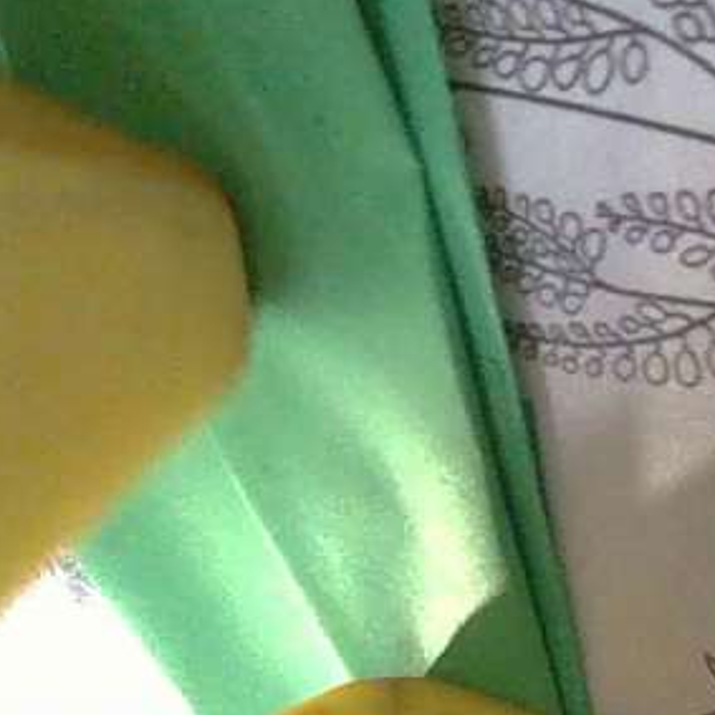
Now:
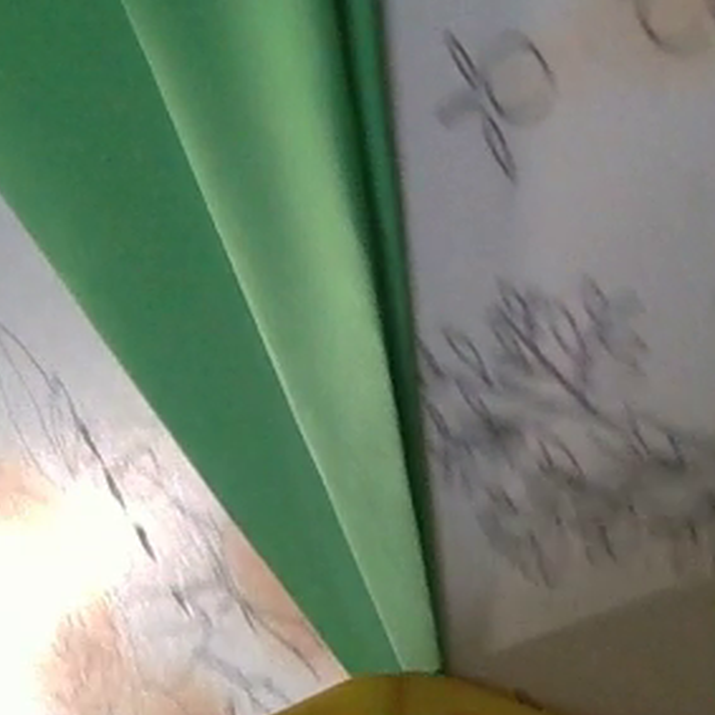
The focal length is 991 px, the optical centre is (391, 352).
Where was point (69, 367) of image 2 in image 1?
out of view
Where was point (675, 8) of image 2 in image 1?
out of view
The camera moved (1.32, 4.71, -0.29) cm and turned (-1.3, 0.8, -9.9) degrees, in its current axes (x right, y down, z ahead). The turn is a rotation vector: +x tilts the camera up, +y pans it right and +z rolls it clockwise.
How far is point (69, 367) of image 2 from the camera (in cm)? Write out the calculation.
In image 1: out of view, so can't triangulate
Depth by eye ≈ 12.3 cm
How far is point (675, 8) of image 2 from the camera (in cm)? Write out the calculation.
In image 1: out of view, so can't triangulate
Depth by eye ≈ 6.2 cm
